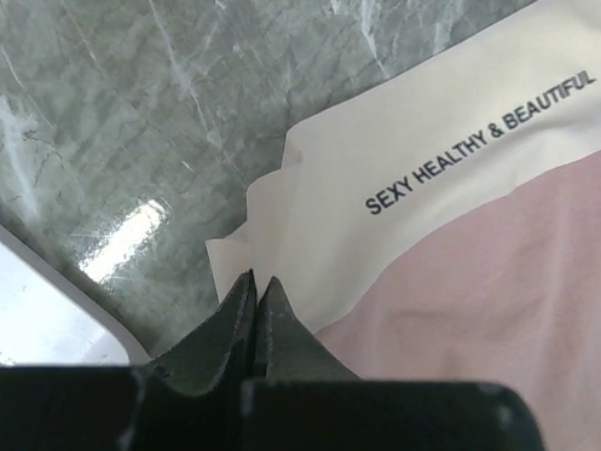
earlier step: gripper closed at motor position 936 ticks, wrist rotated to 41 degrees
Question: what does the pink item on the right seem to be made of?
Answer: it looks like a soft, thin fabric.

Question: Give me the depth of the surface at (562, 207). Use inches.
Answer: 8.4

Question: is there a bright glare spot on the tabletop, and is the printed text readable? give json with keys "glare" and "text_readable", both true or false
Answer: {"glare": true, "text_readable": true}

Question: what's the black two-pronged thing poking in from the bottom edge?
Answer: the gripper's jaws

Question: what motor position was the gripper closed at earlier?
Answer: 936 ticks

Question: Tell me: the green marble tabletop located at (114, 81) or the underwear located at (525, 335), which is nearer the camera?
Answer: green marble tabletop

